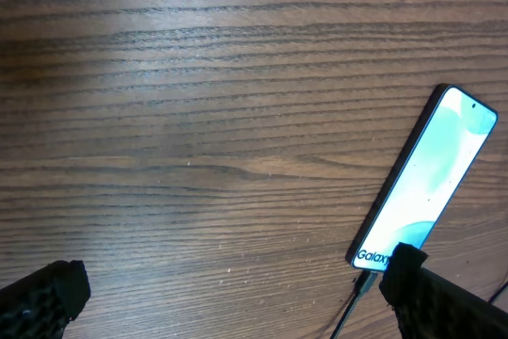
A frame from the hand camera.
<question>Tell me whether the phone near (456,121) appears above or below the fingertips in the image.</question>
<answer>above</answer>
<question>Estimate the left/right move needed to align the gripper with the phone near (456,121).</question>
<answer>right by 6.9 in</answer>
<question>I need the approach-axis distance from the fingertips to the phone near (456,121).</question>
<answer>around 6.0 in</answer>
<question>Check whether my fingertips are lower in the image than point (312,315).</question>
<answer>no</answer>
